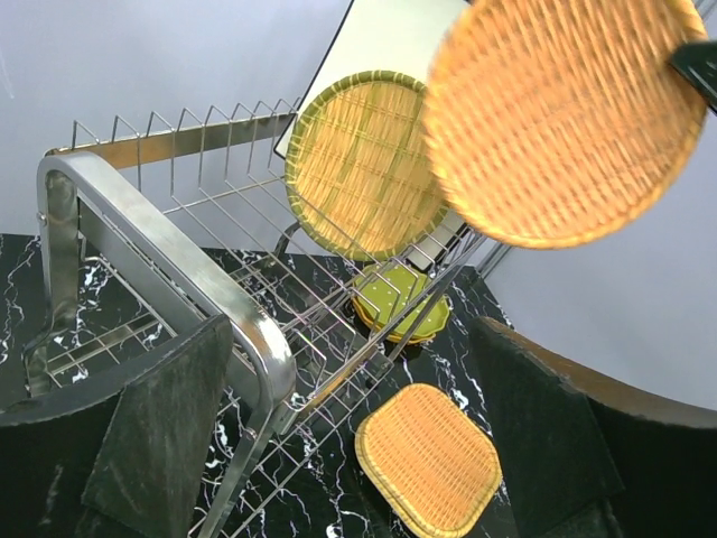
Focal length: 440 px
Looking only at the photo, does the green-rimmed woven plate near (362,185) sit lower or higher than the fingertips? higher
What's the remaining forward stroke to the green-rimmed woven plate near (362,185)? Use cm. about 26.2cm
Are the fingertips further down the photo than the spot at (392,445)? no
